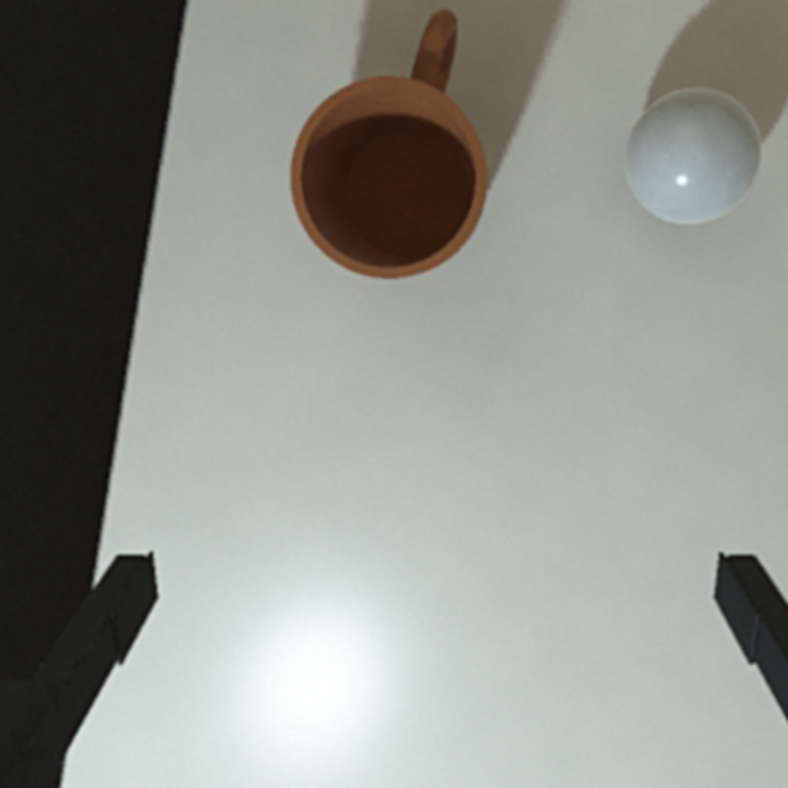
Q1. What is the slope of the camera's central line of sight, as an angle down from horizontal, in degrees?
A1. 79

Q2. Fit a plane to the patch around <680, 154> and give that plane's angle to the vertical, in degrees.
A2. 68

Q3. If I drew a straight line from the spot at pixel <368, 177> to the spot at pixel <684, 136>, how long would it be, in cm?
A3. 14.5

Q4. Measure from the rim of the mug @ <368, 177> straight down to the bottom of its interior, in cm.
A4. 8.1

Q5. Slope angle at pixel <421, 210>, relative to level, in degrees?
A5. 0

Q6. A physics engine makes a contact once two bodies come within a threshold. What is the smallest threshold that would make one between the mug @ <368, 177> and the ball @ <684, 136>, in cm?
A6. 6.1

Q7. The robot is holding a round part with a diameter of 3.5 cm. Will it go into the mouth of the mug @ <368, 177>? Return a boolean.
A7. True

